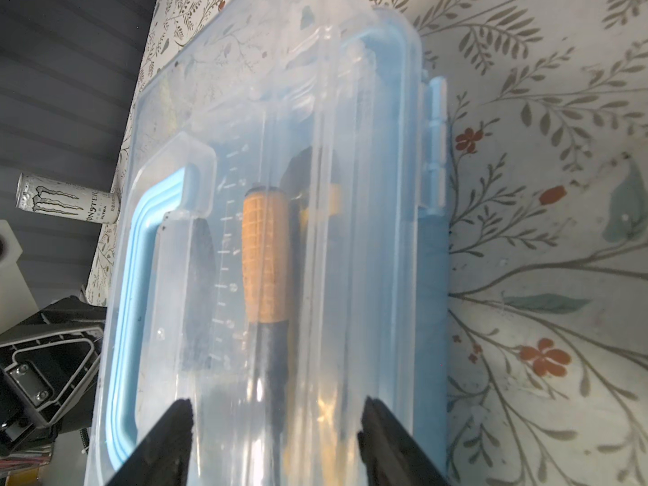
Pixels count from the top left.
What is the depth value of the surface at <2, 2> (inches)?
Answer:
16.3 in
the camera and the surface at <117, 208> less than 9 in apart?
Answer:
no
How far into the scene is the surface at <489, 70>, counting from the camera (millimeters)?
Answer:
179 mm
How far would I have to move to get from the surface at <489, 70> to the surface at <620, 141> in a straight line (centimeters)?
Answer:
6.7 cm
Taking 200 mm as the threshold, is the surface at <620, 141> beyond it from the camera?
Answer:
no
